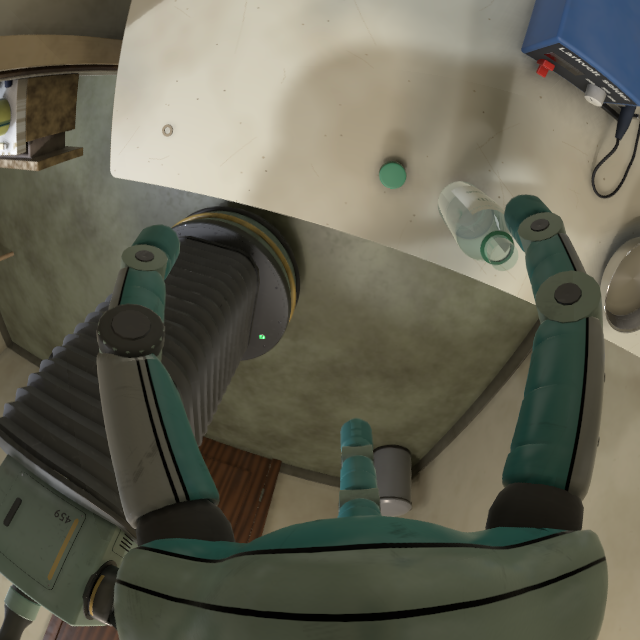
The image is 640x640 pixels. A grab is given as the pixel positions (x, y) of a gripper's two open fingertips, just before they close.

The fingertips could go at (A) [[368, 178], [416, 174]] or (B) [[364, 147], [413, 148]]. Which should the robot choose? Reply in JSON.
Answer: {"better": "A", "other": "misses"}

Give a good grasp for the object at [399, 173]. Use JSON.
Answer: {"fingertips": [[370, 179], [414, 168]]}

